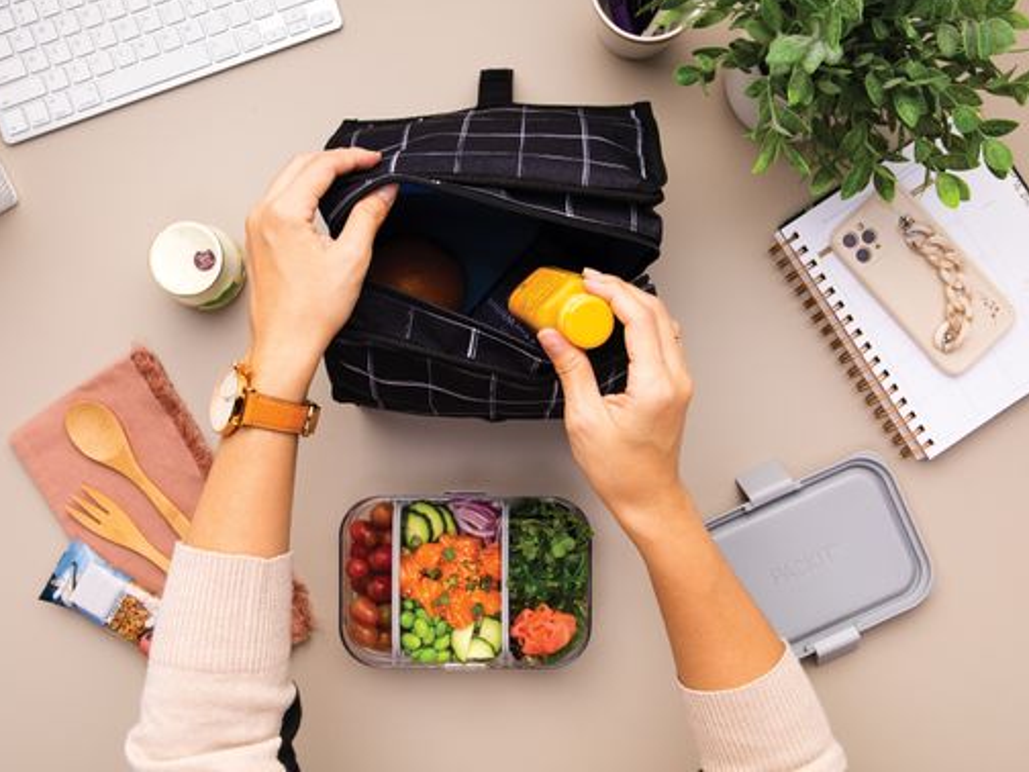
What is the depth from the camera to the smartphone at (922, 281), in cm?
87.8
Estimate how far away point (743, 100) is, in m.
0.88
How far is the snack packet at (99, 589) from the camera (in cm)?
88.9
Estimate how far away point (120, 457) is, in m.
0.91
